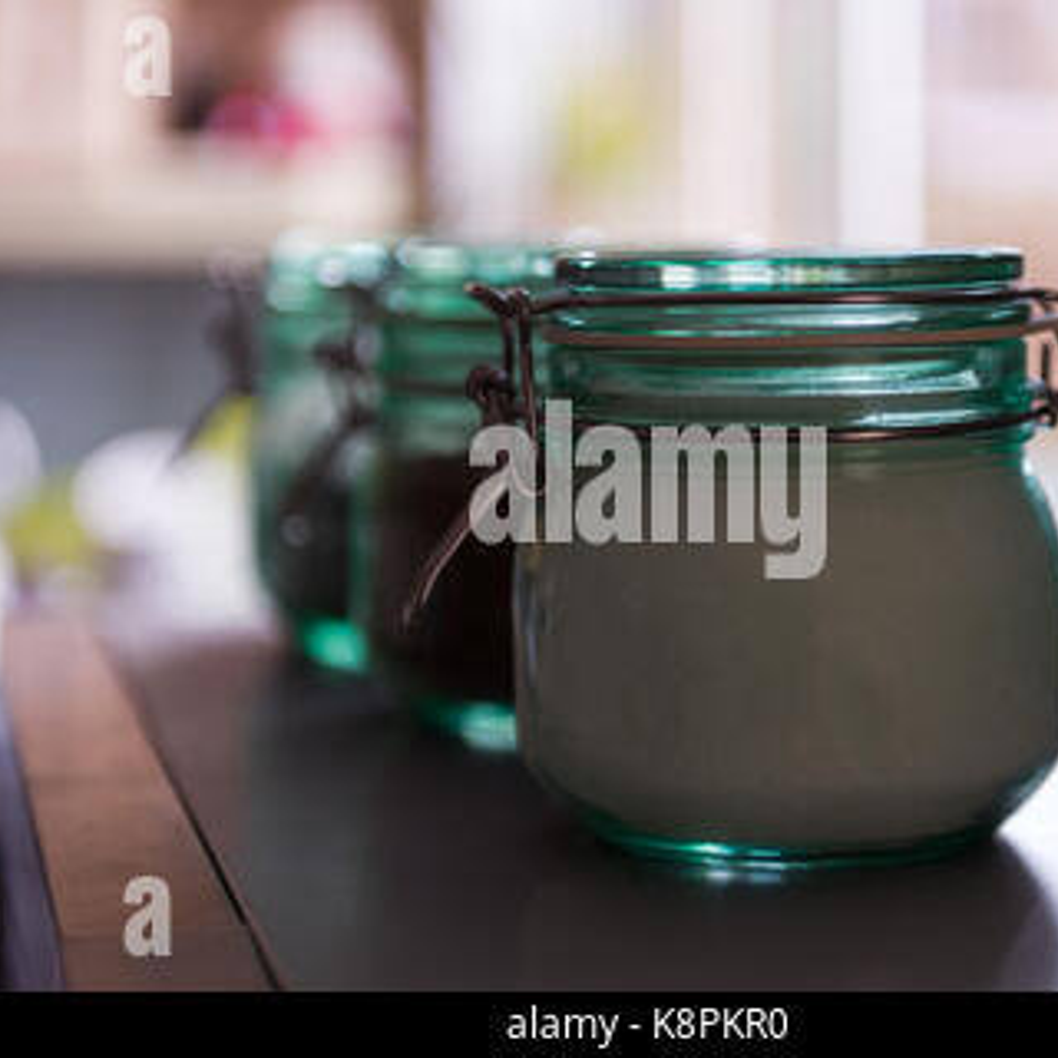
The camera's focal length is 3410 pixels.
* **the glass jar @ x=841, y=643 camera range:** 61.2 cm
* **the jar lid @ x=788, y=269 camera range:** 62.2 cm
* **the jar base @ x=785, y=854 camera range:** 62.5 cm
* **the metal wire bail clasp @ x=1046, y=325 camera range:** 65.2 cm
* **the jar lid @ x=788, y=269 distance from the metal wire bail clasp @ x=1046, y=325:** 6.0 cm
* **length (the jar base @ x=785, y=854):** 7.4 cm
